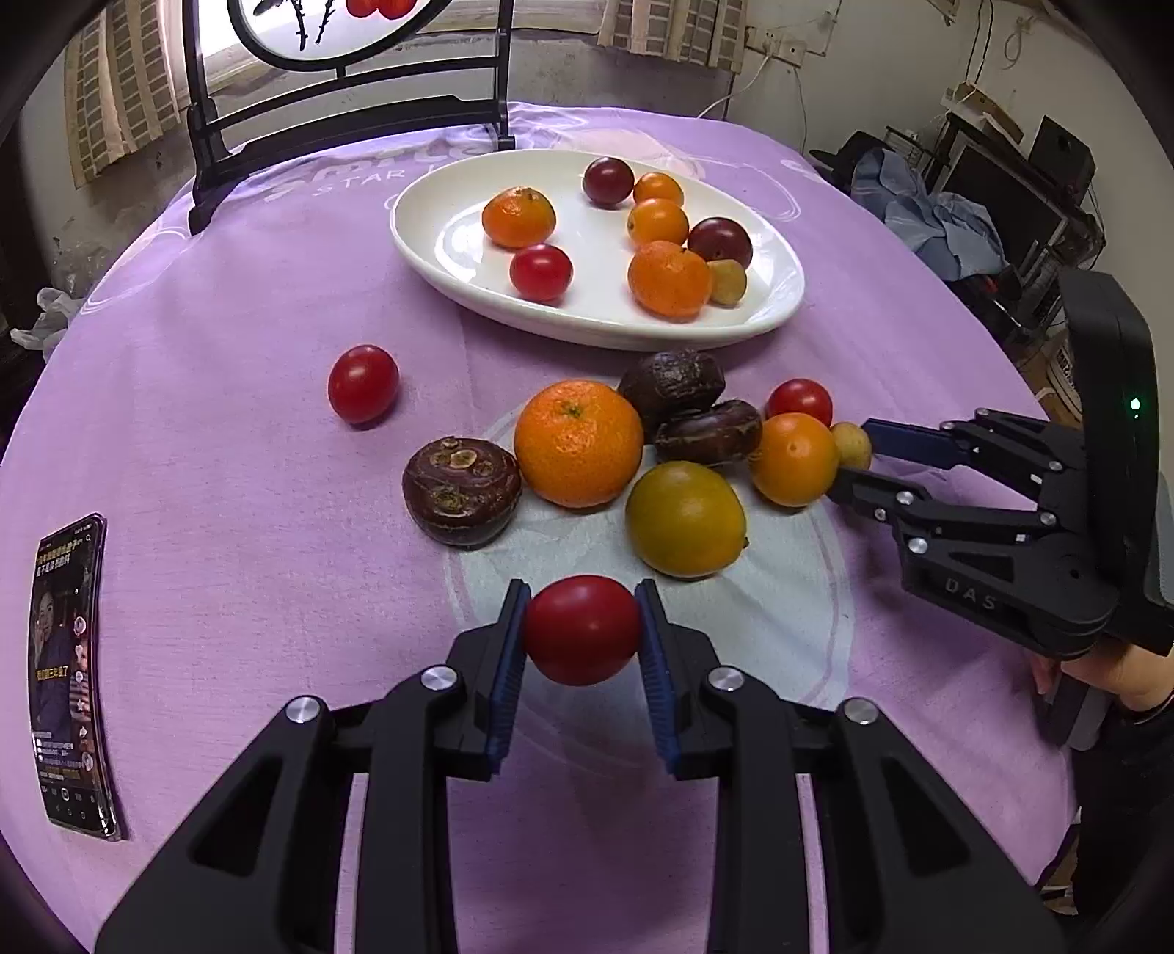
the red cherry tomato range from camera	10.1cm
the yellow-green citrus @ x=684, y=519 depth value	13.6cm
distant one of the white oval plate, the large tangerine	The white oval plate
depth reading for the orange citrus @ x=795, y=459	15.7cm
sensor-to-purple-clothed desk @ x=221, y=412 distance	17.0cm
